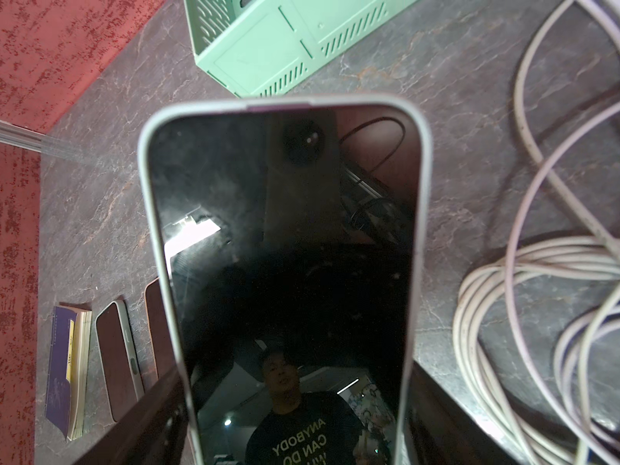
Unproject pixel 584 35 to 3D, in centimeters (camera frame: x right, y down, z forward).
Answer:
(17.6, -11.9, 18.0)

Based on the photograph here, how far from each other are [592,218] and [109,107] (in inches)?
25.80

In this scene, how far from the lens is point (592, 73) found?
0.581 ft

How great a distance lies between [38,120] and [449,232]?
0.918 m

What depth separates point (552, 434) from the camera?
17.1 cm

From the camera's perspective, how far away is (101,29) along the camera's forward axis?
0.453 metres

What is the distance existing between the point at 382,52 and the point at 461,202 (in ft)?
0.470

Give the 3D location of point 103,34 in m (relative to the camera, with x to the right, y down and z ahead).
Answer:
(-0.394, -0.352, 0.461)

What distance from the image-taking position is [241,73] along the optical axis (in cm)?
24.3

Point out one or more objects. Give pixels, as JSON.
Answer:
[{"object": "phone", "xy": [285, 241]}]

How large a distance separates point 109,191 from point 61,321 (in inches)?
9.73

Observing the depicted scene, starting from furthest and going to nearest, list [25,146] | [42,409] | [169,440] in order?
[25,146] → [42,409] → [169,440]

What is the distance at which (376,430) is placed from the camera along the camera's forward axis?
9.7cm

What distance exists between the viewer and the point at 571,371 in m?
0.163

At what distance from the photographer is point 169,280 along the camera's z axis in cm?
8.0

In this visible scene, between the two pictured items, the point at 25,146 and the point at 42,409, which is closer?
the point at 42,409

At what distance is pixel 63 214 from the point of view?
51.6cm

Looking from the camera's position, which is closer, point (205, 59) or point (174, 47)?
point (205, 59)
